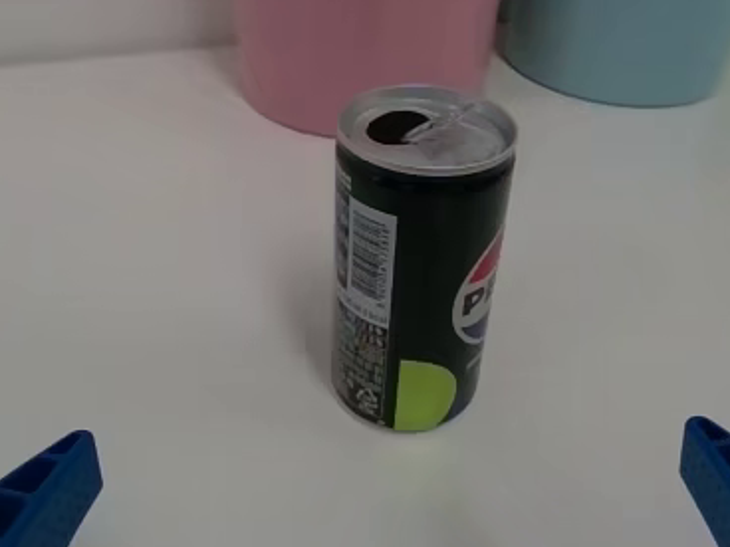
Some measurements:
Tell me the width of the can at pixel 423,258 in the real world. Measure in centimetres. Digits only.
5.0
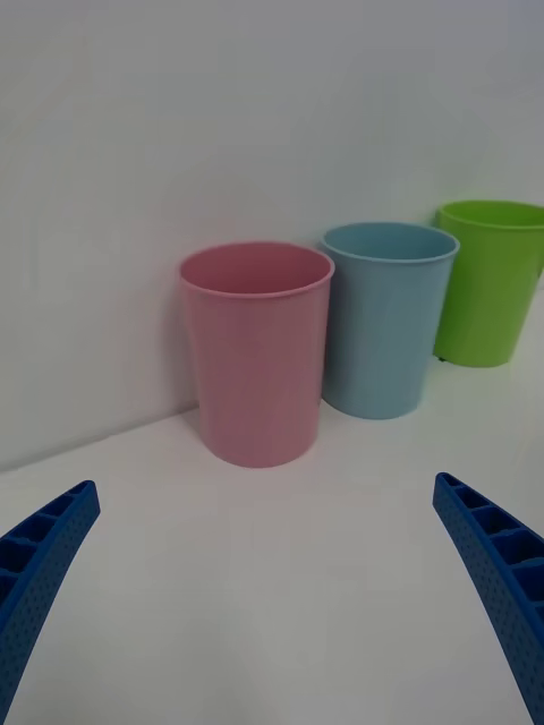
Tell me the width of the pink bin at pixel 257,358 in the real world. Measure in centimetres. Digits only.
14.5
